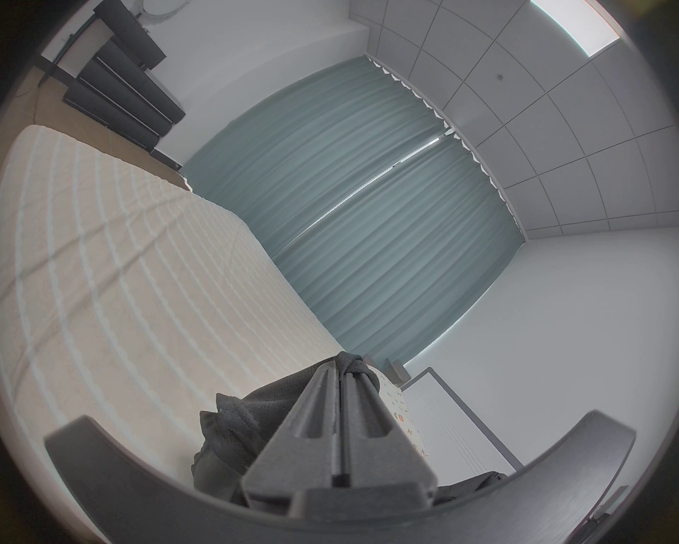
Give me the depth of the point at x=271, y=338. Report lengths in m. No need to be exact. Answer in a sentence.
The point at x=271, y=338 has a depth from the camera of 0.62m.
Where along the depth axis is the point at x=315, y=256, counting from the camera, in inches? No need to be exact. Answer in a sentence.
The z-distance from the camera to the point at x=315, y=256 is 66in.
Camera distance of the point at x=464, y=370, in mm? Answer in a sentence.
The camera sees the point at x=464, y=370 at a depth of 1154mm.
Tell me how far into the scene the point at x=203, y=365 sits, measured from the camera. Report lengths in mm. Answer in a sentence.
Relative to the camera, the point at x=203, y=365 sits at a depth of 304mm.
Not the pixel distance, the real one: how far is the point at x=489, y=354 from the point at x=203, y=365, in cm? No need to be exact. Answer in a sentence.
The 3D distance between the point at x=489, y=354 and the point at x=203, y=365 comes to 171cm.
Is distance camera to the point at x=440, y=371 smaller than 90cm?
No
